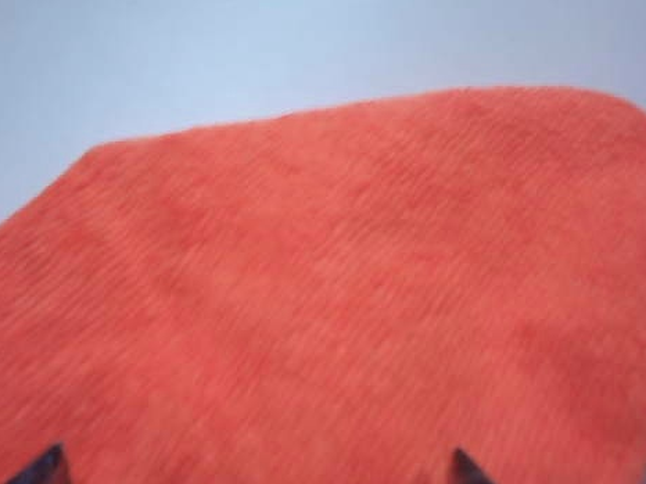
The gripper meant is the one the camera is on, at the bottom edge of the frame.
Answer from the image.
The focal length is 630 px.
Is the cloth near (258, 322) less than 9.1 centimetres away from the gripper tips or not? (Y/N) Y
